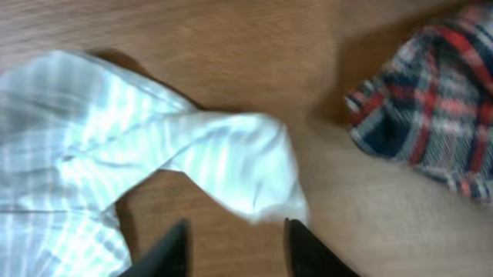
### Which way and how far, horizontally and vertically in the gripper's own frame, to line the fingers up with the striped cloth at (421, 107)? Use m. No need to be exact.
Right: 0.09 m / up: 0.03 m

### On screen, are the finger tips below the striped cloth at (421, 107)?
Yes

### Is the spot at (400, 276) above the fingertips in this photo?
No

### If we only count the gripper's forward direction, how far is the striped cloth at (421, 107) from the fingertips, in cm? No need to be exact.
5 cm

